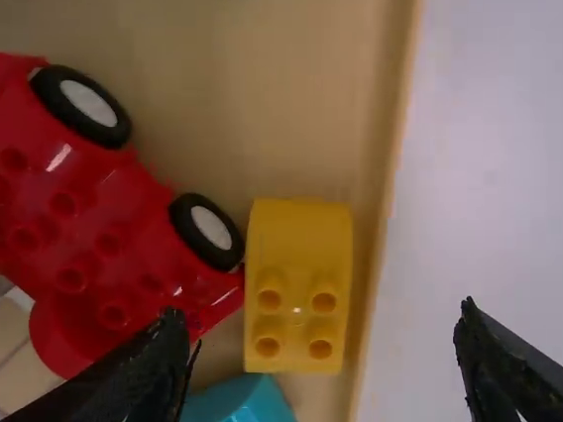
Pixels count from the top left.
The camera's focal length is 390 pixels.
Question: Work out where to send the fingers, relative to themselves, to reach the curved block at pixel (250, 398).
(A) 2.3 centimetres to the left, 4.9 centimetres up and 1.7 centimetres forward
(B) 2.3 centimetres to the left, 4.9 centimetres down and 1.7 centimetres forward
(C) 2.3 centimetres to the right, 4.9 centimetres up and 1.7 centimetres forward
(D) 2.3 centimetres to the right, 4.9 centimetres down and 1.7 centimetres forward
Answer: (B) 2.3 centimetres to the left, 4.9 centimetres down and 1.7 centimetres forward

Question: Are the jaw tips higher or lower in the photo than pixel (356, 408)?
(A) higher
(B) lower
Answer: (A) higher

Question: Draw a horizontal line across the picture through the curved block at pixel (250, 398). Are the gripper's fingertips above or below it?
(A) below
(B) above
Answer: (B) above

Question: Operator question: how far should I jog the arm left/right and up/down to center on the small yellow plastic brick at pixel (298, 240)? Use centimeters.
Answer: 0.6 centimetres to the left and 0.8 centimetres up

